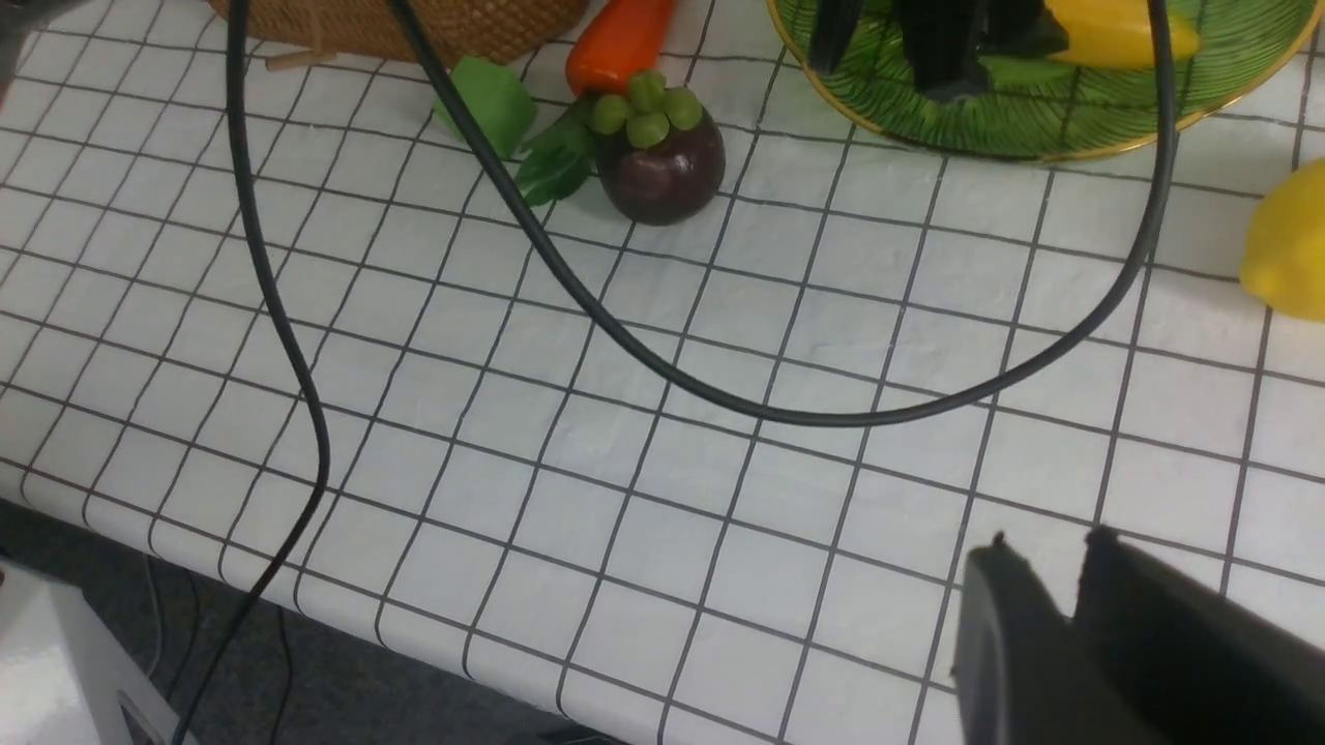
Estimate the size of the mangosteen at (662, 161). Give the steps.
Physical size ≈ 6.5 cm
Opposite edges: (619, 95), (696, 213)
Size in pixels = √((696 − 619)² + (213 − 95)²) = 141 px
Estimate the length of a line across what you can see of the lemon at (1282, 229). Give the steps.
Physical size ≈ 4.9 cm
Opposite edges: (1282, 183), (1282, 313)
Size in pixels = 313 − 183 = 130 px
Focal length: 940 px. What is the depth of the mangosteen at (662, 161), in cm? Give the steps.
Distance = focal length × physical size / size in pixels = 940 × 6.5 / 141 = 43.3 cm
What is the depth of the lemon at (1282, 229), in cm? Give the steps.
Distance = focal length × physical size / size in pixels = 940 × 4.9 / 130 = 35.4 cm
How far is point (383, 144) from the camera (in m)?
0.545
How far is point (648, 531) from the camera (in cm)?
42.1
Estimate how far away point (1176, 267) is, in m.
0.403
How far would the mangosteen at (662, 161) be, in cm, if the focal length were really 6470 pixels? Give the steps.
Distance = focal length × physical size / size in pixels = 6470 × 6.5 / 141 = 298.3 cm
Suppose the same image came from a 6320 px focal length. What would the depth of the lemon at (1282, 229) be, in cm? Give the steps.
Distance = focal length × physical size / size in pixels = 6320 × 4.9 / 130 = 238.2 cm
